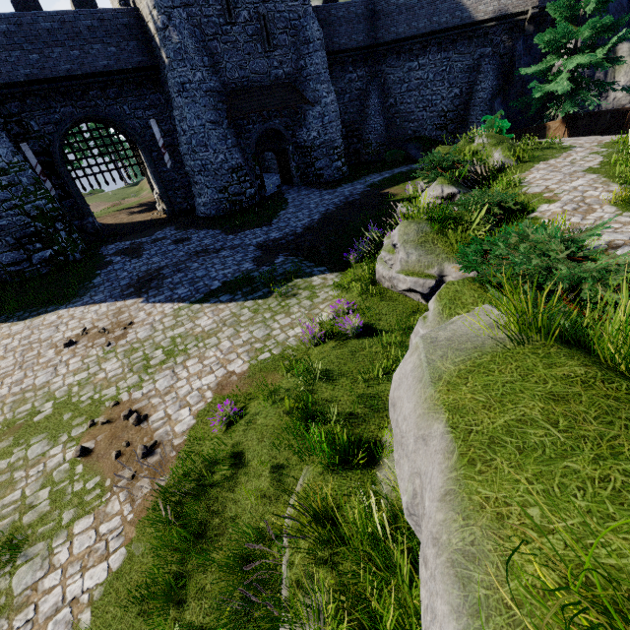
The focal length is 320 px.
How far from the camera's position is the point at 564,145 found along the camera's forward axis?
13117 mm

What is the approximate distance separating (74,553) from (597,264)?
864cm

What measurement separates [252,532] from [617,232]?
27.7 ft

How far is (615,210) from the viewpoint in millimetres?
7348

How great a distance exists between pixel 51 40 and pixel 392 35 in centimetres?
2158

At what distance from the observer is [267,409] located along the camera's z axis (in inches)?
247

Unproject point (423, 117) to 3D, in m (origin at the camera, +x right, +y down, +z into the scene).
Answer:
(8.92, -16.19, 25.84)

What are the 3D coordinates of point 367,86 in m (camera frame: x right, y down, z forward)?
(4.31, -18.72, 25.77)

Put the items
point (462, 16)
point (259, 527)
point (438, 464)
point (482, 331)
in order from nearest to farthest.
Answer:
point (438, 464), point (482, 331), point (259, 527), point (462, 16)

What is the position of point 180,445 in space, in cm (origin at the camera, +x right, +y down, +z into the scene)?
(-273, 265, 640)

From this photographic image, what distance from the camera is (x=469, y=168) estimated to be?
11289mm

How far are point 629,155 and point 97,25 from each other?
2542 cm

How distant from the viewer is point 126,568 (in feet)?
15.7

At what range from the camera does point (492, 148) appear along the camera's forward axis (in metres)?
13.7

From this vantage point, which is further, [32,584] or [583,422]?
[32,584]

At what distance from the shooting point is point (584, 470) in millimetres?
1767

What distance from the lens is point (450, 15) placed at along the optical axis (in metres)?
21.5

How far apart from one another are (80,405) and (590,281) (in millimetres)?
10296

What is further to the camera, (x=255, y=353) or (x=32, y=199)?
(x=32, y=199)

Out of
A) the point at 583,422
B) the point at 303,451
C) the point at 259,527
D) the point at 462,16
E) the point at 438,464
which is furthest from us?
the point at 462,16

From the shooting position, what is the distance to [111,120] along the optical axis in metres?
19.1

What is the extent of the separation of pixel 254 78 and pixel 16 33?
11809 mm

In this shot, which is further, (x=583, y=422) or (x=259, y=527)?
(x=259, y=527)
